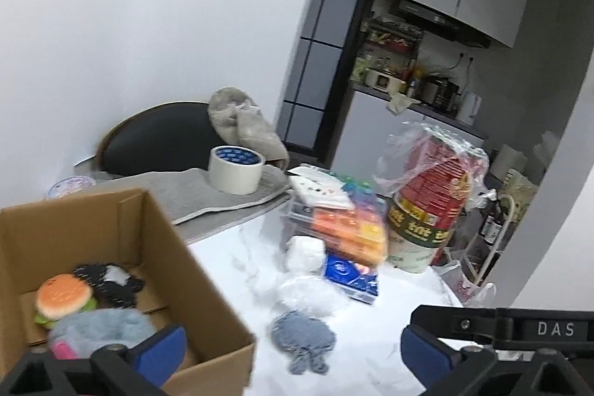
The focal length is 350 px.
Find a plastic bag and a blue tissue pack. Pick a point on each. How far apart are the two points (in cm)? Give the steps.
Plastic bag: pixel (413, 151), depth ≈ 41.3 cm
Blue tissue pack: pixel (357, 279), depth ≈ 41.4 cm
Offset in the image plane ≈ 17.9 cm
Depth offset = 41.4 - 41.3 = 0.1 cm
Straight-line distance = √(offset in the image plane² + depth offset²) = √(17.9² + 0.1²) = 17.9 cm
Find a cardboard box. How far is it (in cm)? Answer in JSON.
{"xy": [40, 242], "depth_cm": 25.7}
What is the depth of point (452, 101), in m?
2.167
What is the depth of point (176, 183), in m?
0.502
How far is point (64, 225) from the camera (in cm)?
26.8
